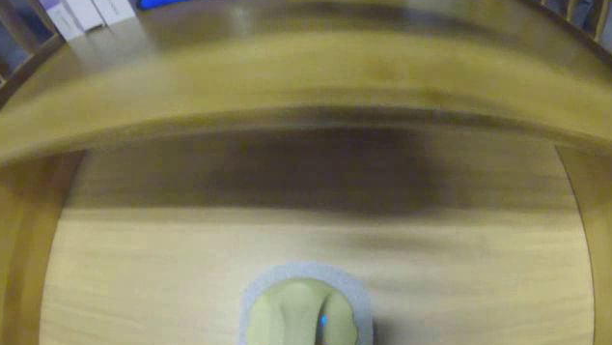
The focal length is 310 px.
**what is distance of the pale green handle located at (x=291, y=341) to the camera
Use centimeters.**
That's 11.5cm.

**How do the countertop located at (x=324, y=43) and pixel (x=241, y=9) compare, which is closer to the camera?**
The nearer one is the countertop located at (x=324, y=43).

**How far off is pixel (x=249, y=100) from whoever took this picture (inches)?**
Maybe 4.6in.

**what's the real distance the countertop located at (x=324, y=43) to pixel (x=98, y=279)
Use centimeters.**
It comes to 24.9cm.

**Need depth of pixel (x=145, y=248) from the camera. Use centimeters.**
Somewhere near 21.2cm.

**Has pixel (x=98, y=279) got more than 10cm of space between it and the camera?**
Yes

